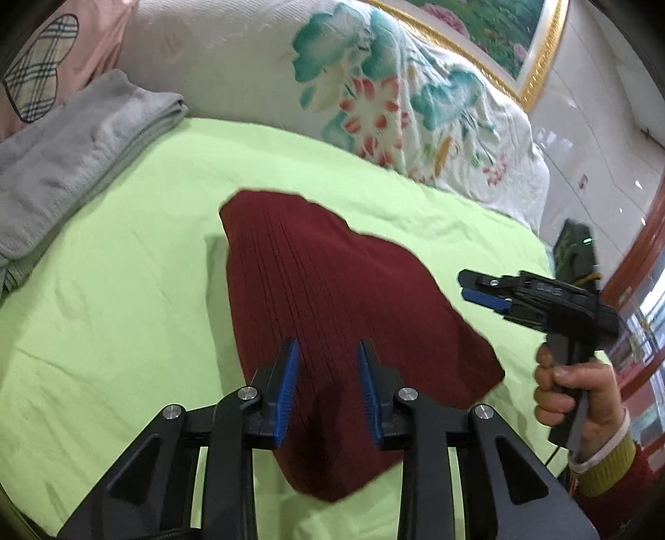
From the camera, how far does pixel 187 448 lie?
0.06 meters

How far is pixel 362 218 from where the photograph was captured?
0.41 meters

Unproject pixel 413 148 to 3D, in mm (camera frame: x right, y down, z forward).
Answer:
(213, -322, 559)

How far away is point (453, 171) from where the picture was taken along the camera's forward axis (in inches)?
24.74

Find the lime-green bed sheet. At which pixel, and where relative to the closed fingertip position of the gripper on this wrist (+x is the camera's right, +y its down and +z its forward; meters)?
(125, 324), offset (-0.166, 0.003, 0.030)

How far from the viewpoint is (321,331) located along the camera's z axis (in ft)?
0.54

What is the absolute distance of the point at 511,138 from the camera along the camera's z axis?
0.61m

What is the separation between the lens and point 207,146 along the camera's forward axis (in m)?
0.36

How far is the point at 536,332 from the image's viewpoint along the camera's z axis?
0.36 meters

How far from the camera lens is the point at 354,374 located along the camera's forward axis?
15.2 centimetres

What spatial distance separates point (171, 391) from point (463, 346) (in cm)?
25.3

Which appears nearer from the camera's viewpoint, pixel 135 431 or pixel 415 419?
pixel 415 419

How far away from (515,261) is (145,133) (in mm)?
872

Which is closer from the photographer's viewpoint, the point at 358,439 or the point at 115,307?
the point at 358,439

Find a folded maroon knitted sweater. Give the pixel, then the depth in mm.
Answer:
(333, 332), 166 mm

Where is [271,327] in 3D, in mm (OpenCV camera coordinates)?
(-36, 32, 161)

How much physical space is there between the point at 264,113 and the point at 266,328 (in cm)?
48.5

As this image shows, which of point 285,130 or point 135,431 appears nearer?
point 135,431

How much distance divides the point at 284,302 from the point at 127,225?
0.22m
